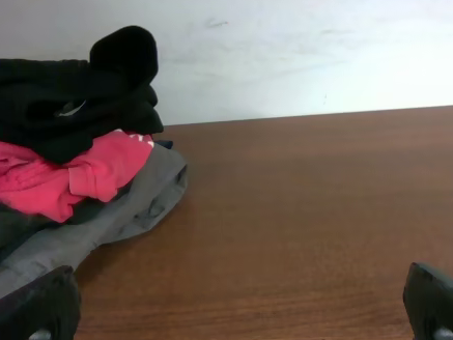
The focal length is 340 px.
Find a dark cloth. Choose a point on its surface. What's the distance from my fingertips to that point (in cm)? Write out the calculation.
Where the fingertips would meet: at (240, 282), depth ≈ 9.5 cm
Dark cloth: at (37, 105), depth ≈ 30.5 cm
Forward = object depth − fingertip depth = 30.5 − 9.5 = 21.0 cm
Right of the fingertips ≈ -18.7 cm
Down from the fingertips ≈ -8.7 cm
Total distance = √(forward² + right² + down²) = √(21.0² + (-18.7)² + (-8.7)²) = 29.4 cm
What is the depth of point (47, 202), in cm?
29.7
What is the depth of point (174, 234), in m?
0.366
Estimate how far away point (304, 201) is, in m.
0.401
